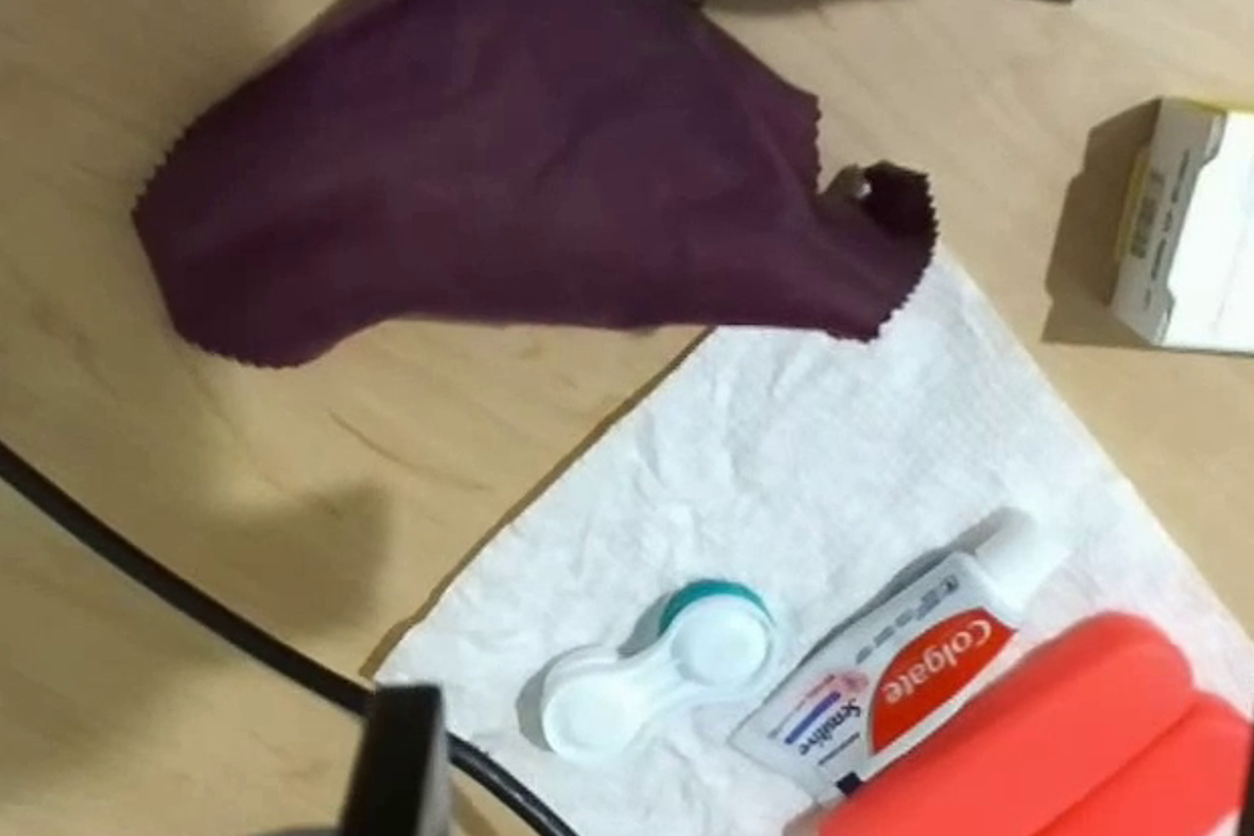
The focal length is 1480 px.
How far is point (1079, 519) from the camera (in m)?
0.381
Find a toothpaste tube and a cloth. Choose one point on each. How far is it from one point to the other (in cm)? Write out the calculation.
Toothpaste tube: at (887, 679), depth ~ 38.9 cm
Cloth: at (519, 154), depth ~ 30.0 cm
Difference across the image ~ 14.5 cm
Depth difference = 38.9 - 30.0 = 8.9 cm
Distance = sqrt(difference across the image**2 + depth difference**2) = sqrt(14.5**2 + 8.9**2) = 17.0 cm
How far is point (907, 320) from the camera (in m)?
0.356
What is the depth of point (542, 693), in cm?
39.0
